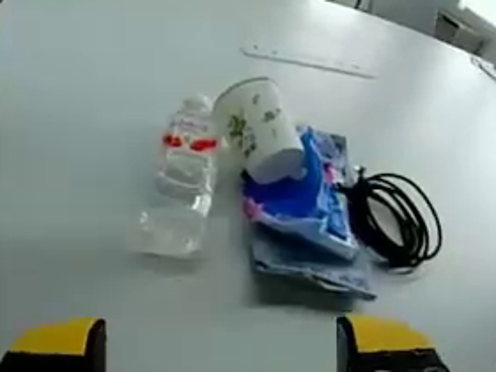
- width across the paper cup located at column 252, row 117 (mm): 57
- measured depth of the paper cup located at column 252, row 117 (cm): 32.2
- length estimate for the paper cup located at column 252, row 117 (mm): 94
